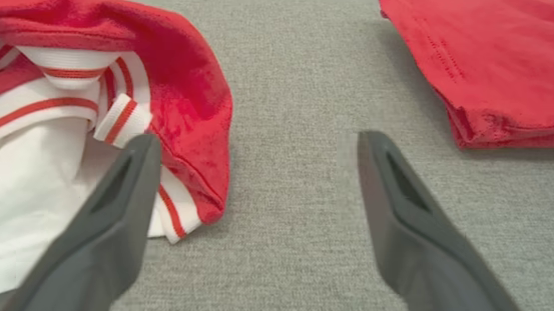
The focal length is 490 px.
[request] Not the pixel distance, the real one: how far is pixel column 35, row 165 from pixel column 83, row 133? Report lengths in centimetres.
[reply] 2.5
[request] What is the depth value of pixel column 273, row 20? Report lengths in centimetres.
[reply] 36.2
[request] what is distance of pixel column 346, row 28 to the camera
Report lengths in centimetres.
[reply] 36.2
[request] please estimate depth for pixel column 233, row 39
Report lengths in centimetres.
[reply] 33.3
